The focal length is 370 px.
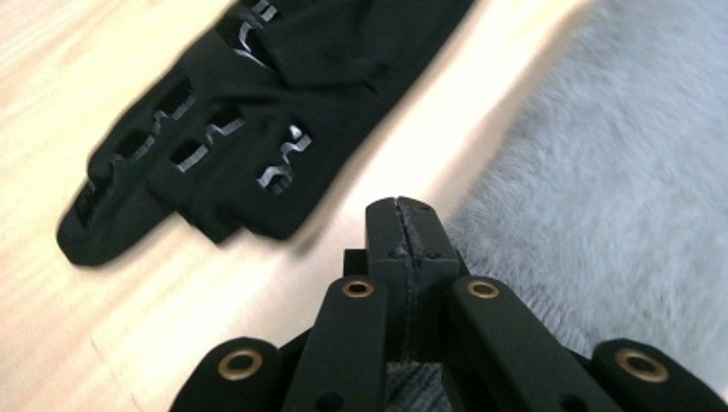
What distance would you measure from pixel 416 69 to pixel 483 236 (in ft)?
0.26

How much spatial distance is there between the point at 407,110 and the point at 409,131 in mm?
10

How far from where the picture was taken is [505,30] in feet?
0.56

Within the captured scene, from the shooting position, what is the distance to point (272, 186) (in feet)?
0.44

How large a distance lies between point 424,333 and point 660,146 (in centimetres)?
11.9

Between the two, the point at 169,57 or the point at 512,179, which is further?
the point at 169,57

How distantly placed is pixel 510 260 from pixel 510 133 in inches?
2.31

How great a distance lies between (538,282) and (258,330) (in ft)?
0.31

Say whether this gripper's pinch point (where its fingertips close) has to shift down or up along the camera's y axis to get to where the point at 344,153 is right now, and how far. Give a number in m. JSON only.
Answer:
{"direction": "up", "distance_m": 0.028}

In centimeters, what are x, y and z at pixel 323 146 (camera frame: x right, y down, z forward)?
(-1.5, -2.3, 14.2)

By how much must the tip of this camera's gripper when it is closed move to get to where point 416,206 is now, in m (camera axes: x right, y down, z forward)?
(0.005, -0.007, -0.008)

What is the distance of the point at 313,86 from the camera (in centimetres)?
14.9

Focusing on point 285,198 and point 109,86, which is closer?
point 285,198

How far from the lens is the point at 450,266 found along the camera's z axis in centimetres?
8.0

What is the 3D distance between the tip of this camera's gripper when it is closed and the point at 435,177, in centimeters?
4.2

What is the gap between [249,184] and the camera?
0.441 feet

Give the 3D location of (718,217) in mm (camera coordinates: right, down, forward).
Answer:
(127, 4, 133)

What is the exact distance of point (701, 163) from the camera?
128 millimetres

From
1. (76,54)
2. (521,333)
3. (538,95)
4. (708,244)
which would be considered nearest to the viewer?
(521,333)

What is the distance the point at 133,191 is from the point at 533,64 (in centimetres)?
17.2

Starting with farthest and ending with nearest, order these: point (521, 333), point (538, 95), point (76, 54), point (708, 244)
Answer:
point (76, 54) → point (538, 95) → point (708, 244) → point (521, 333)

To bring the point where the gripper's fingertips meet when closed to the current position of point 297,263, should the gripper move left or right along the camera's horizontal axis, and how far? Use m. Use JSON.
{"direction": "left", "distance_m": 0.034}

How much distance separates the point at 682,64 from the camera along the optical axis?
155 mm

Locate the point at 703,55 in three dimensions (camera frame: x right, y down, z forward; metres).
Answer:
(0.142, -0.063, 0.155)

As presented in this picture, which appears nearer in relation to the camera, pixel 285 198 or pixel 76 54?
pixel 285 198

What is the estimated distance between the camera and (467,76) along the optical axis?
6.39 inches

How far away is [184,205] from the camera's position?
0.14 m
